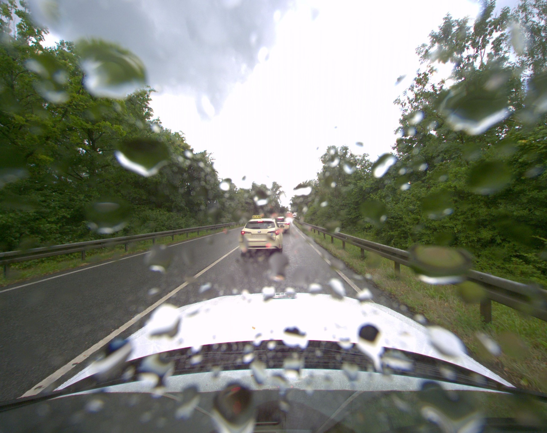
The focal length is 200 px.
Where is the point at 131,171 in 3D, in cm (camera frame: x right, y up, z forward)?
(-948, 281, 1334)

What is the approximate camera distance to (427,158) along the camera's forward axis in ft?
39.0

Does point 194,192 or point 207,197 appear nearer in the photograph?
point 194,192

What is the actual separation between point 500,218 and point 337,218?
15279 mm

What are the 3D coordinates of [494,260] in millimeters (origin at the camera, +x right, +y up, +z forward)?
(6381, -1314, 6012)

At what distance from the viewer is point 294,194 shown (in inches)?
2422

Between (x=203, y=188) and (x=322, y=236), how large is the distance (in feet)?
51.9

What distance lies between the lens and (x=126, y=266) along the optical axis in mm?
6594

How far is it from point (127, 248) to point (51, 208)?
319 centimetres

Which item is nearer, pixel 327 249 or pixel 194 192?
pixel 327 249

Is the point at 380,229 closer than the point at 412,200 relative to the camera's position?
No

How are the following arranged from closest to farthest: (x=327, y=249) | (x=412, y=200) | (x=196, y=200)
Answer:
1. (x=327, y=249)
2. (x=412, y=200)
3. (x=196, y=200)

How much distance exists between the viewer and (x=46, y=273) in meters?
5.94

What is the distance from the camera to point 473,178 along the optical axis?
6658mm

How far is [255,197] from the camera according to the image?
64853 mm

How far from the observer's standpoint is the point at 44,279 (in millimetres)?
5447

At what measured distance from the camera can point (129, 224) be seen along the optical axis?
13.0 meters

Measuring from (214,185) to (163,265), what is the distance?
20.1m

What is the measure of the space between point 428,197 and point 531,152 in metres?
3.70

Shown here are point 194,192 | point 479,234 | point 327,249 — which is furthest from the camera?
point 194,192

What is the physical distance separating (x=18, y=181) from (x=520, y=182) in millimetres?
17111

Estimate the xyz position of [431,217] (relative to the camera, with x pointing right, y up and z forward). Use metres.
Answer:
(6.18, -0.09, 8.19)

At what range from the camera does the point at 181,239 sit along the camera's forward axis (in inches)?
566
